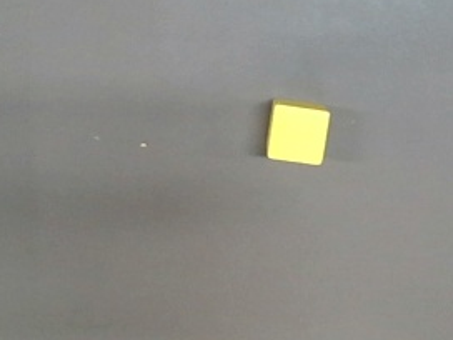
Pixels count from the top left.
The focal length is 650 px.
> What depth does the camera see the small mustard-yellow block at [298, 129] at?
57.4cm.
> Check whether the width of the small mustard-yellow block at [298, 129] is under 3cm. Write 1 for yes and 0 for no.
0
